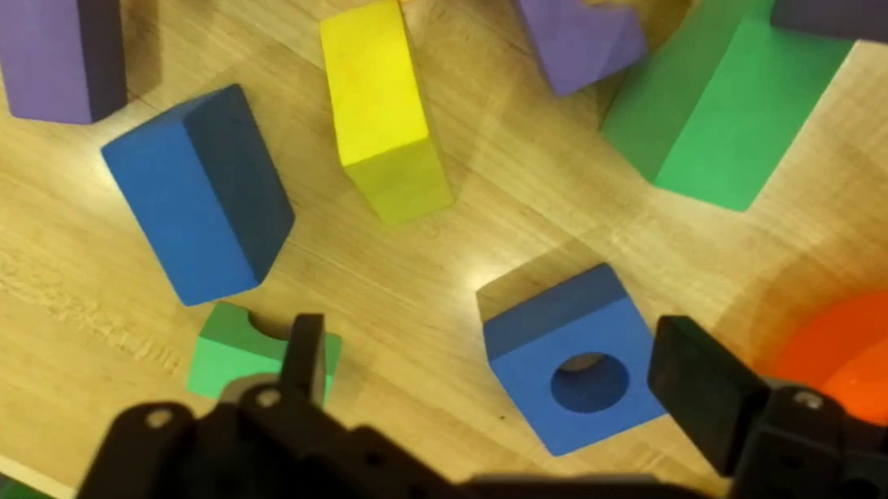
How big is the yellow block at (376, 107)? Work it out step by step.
Real size ≈ 10.1 cm
Opposite edges: (349, 10), (408, 220)
Size in pixels = √((408 − 349)² + (220 − 10)²) = 218 px
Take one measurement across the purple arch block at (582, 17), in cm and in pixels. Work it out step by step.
Real size ≈ 3.3 cm
Opposite edges: (529, 38), (615, 5)
Size in pixels = √((615 − 529)² + (38 − 5)²) = 92 px
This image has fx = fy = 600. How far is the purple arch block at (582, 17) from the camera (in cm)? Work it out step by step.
Distance from the camera = focal length × real size / size in pixels = 600 × 3.3 / 92 = 21.5 cm
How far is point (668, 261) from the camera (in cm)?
31.2
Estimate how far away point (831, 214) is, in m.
0.29
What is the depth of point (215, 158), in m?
0.24
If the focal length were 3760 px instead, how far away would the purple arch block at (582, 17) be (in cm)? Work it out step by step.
Distance from the camera = focal length × real size / size in pixels = 3760 × 3.3 / 92 = 134.9 cm
